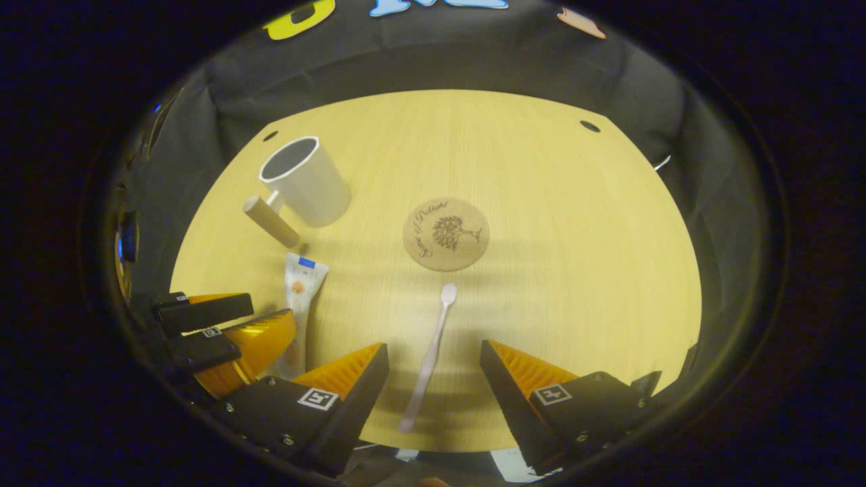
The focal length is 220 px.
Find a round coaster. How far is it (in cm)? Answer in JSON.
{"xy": [446, 228], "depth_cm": 20.1}
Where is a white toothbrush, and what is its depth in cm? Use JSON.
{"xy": [449, 289], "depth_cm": 17.8}
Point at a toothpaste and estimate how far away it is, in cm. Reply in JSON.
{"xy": [305, 271], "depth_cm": 17.7}
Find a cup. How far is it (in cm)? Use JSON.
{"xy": [299, 174], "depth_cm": 14.5}
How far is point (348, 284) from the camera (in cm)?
18.6
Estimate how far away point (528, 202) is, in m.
0.215
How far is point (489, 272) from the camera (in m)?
0.183
